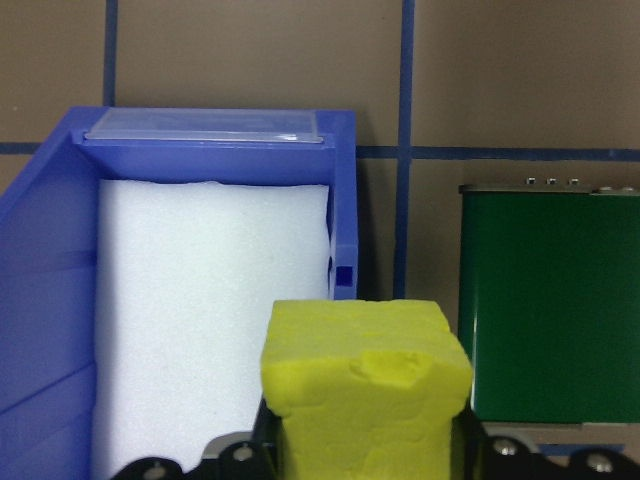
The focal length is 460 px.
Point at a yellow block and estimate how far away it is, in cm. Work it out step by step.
Pixel: (366, 384)
Opposite edges: (263, 390), (470, 390)
Span in the image = 470 - 263 = 207 px
Real span ≈ 5.8 cm
Depth = focal length · real span / span in the image = 460 · 5.8 / 207 = 12.9 cm
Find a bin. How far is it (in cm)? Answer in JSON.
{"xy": [51, 300], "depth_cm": 29.2}
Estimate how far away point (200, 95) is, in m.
0.372
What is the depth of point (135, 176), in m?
0.339
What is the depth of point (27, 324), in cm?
27.1
